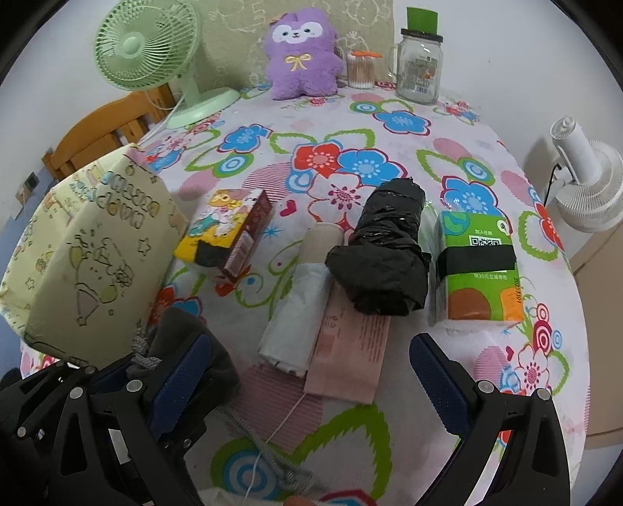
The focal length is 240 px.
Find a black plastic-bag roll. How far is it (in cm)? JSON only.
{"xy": [386, 253], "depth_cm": 11.9}
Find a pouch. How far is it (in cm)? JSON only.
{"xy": [187, 331], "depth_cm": 11.0}
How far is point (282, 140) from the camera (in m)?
0.27
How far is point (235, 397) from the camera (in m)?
0.13
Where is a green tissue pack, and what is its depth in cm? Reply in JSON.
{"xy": [479, 265], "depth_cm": 11.5}
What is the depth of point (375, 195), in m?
0.16
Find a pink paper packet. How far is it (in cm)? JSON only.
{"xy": [351, 350], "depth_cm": 12.8}
